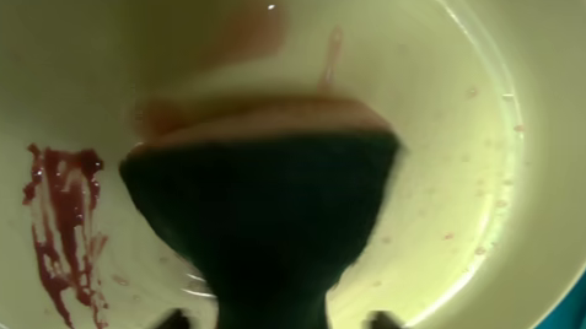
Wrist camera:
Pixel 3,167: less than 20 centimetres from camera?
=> Yes
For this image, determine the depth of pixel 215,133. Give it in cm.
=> That's 8.1 centimetres.
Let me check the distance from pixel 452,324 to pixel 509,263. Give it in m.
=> Roughly 0.031 metres in a straight line.
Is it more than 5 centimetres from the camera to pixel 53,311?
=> Yes
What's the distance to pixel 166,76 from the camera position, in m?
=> Its depth is about 0.079 metres.
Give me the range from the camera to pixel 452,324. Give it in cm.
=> Estimated at 13.2 centimetres.
